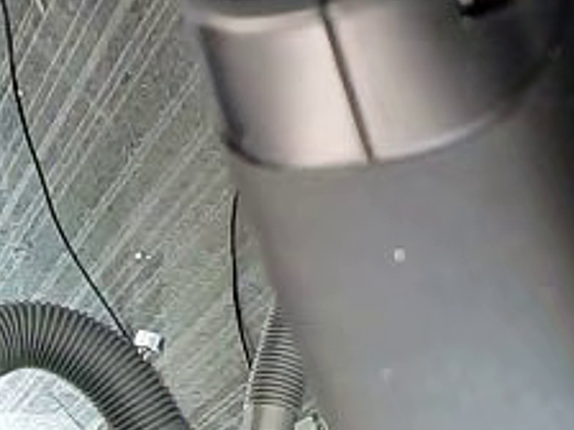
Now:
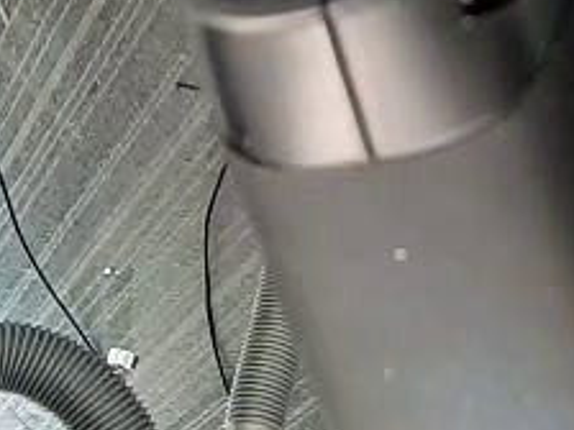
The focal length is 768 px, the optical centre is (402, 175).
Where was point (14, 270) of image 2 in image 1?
[50, 253]
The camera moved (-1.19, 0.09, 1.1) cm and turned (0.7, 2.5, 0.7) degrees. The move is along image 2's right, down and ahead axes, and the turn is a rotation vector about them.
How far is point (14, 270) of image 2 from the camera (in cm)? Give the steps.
Same point in image 1: (50, 253)
Lens distortion: small
Corrected for the turn = (50, 253) rotated by (-0.7, -2.5, -0.7) degrees = (9, 269)
Parallax in x = 9 − 14 = -5 px, too small to triangulate
Estimated depth ≈ 104.3 cm
